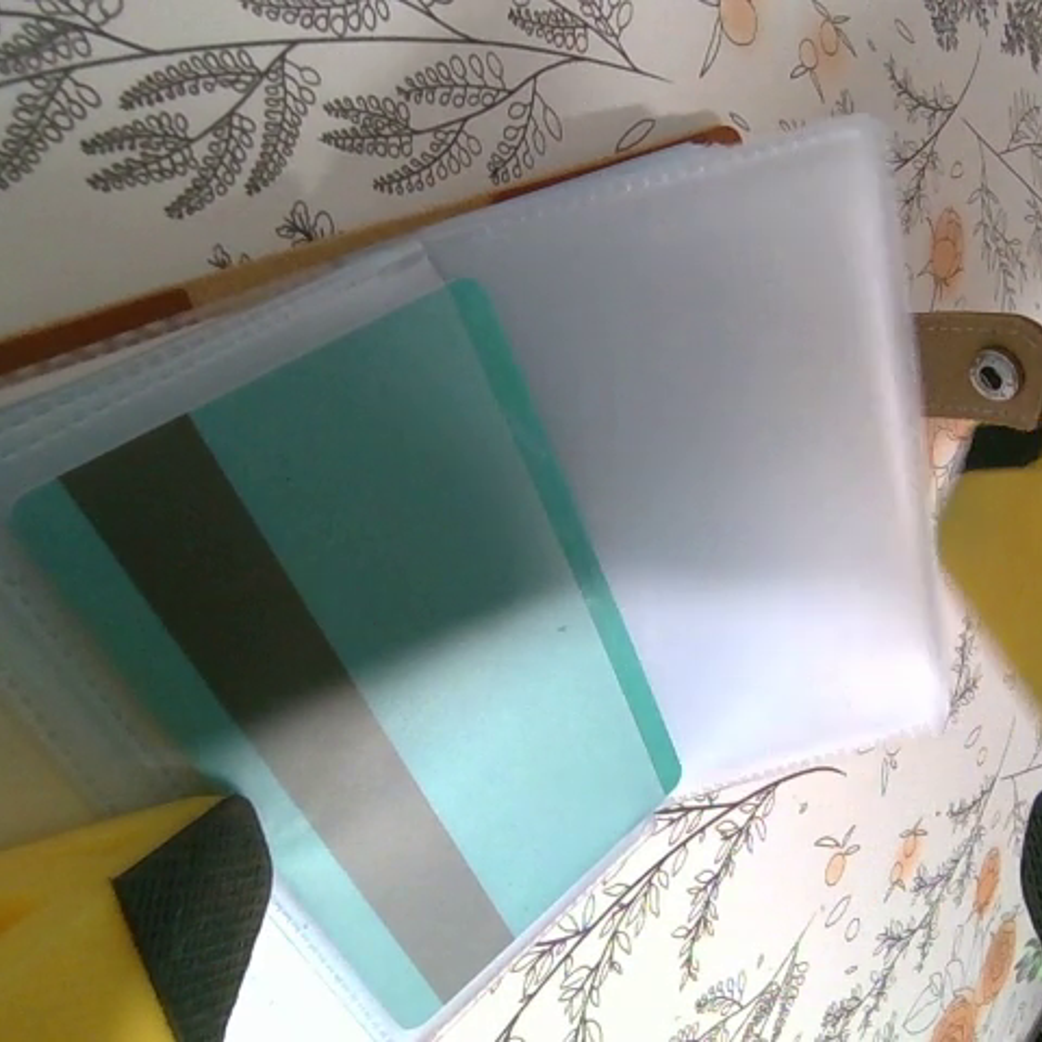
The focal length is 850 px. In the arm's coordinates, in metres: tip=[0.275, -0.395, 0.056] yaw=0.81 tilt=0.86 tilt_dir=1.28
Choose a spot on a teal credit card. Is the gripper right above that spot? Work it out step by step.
Teal credit card: pixel (380, 654)
Where the gripper would land: (484, 765)
Gap right in the image: about -0.014 m
Gap up in the image: about 0.018 m
Image right, in the arm's axes = (cos(yaw), sin(yaw)) = (cos(0.81), sin(0.81)) = (0.689, 0.724)
Image up, in the arm's axes = (-sin(yaw), cos(yaw)) = (-0.724, 0.689)
Move = gap right * image right + gap up * image up = -0.014 * (0.689, 0.724) + 0.018 * (-0.724, 0.689) = (-0.023, 0.002) m
Target = tip + move = (0.275, -0.395) + (-0.023, 0.002) = (0.252, -0.393) m
Distance to move = sqrt((-0.023)^2 + 0.002^2) = 0.023 m
Lined up (within 0.02 m)? 0.023 >= 0.02, so no
